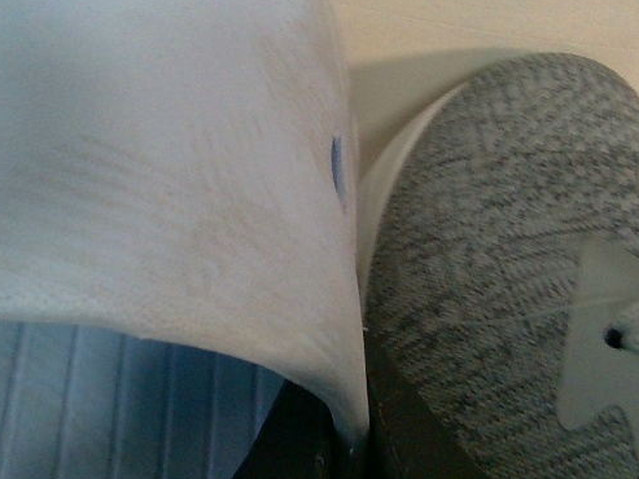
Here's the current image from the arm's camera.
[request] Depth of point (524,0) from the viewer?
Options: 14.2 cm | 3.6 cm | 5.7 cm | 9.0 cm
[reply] 14.2 cm
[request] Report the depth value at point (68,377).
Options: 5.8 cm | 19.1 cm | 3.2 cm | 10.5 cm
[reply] 10.5 cm
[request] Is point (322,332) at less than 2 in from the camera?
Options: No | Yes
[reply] No
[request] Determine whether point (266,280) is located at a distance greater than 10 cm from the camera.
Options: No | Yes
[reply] No
